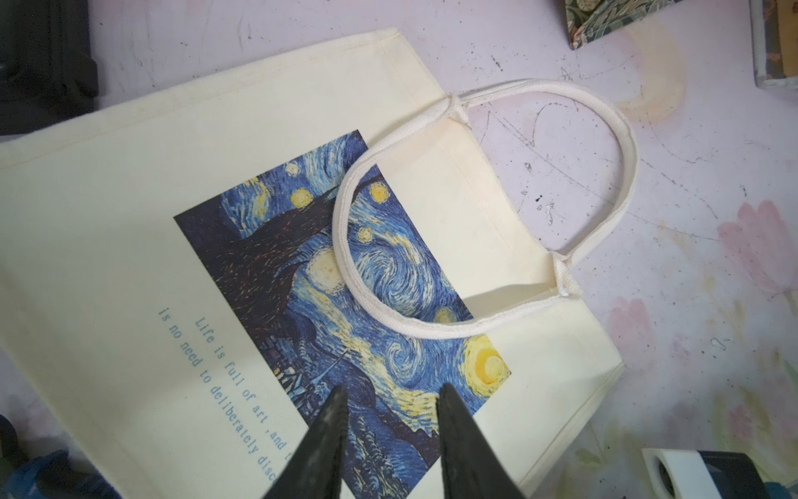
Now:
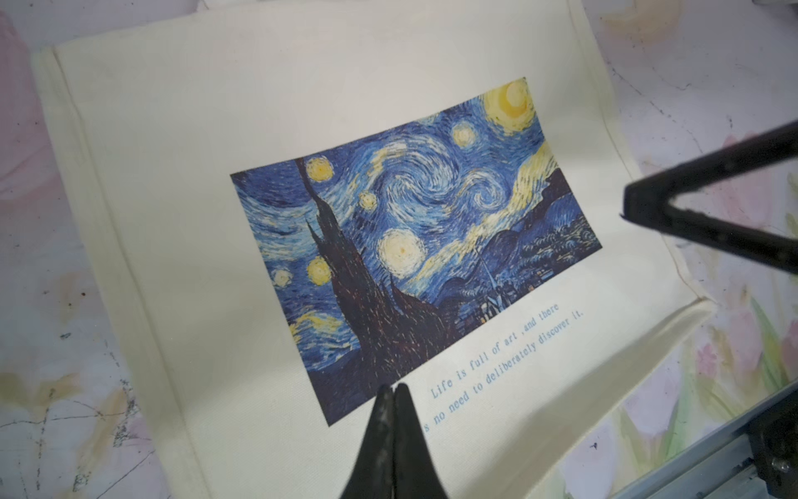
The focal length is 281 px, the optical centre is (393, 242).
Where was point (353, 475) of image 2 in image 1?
on the gripper
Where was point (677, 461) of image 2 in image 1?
out of view
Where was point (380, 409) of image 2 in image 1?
on the gripper
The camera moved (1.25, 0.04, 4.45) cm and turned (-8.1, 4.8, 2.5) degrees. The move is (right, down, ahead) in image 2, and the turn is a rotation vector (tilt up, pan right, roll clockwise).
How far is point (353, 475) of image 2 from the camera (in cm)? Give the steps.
Same point in image 1: it moves with the camera, so can't triangulate
Depth by eye: about 6.1 cm
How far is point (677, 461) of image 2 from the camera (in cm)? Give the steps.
Same point in image 1: out of view, so can't triangulate
Depth by eye: about 26.3 cm
